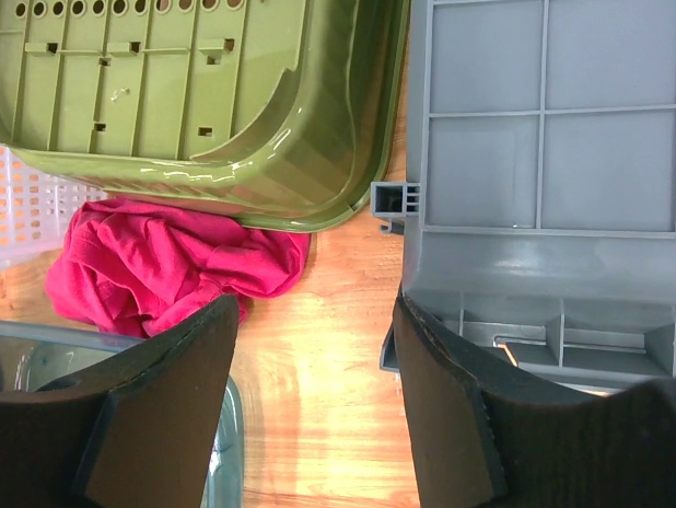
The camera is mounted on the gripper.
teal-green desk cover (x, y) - Not in this picture.
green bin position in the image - 206,89
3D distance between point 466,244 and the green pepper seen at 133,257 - Not in view.
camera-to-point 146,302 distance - 0.348 meters.
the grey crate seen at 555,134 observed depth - 0.184 meters.
